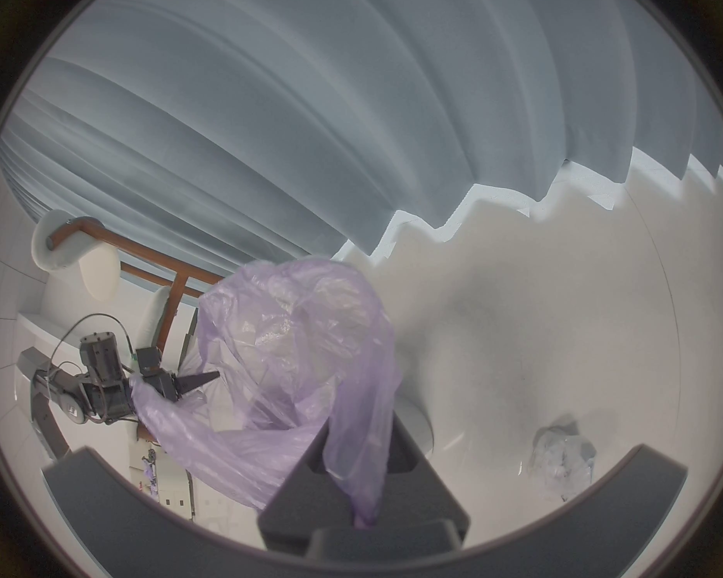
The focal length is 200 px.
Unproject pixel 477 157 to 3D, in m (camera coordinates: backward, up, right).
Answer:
(-0.304, 0.250, 0.217)

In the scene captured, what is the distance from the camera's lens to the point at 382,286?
0.492m

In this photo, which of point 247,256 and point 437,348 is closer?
point 437,348

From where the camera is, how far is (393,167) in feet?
0.981

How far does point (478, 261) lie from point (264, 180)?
1.656ft

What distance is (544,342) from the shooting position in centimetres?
23.3

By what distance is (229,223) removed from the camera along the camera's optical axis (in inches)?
21.65

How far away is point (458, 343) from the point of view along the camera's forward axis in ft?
1.072

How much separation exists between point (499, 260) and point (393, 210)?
0.961ft

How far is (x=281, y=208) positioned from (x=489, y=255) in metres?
0.486

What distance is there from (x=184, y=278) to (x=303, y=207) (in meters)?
0.341

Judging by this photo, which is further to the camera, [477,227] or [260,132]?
[477,227]

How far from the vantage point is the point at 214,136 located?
23.1 cm

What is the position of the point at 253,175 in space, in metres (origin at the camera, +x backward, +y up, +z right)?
(-0.395, 0.265, -0.252)

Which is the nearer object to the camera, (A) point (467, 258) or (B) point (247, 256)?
(A) point (467, 258)

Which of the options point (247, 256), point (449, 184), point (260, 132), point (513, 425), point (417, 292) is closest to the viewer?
point (513, 425)

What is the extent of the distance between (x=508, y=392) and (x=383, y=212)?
0.462m

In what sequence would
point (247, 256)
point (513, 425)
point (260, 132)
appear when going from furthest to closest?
point (247, 256)
point (260, 132)
point (513, 425)

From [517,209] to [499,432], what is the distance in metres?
0.406

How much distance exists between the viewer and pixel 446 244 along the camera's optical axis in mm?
412

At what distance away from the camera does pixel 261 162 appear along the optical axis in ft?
0.956

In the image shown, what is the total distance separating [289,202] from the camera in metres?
0.471

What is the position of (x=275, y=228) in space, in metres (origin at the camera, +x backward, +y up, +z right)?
(-0.501, 0.162, -0.231)
